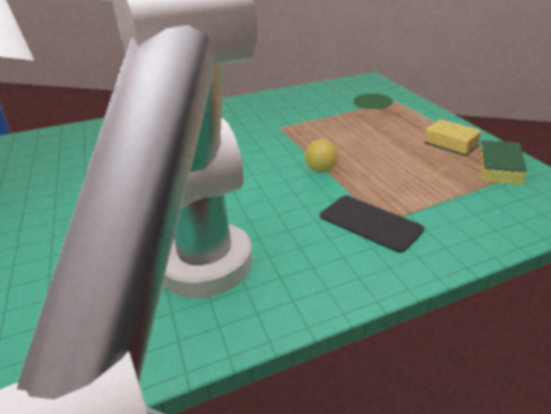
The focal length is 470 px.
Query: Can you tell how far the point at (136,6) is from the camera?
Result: The distance from the camera to the point at (136,6) is 0.371 m.
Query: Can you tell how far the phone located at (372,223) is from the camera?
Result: The distance from the camera to the phone located at (372,223) is 0.733 m.
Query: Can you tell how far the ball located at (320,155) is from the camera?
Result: The distance from the camera to the ball located at (320,155) is 0.845 m.
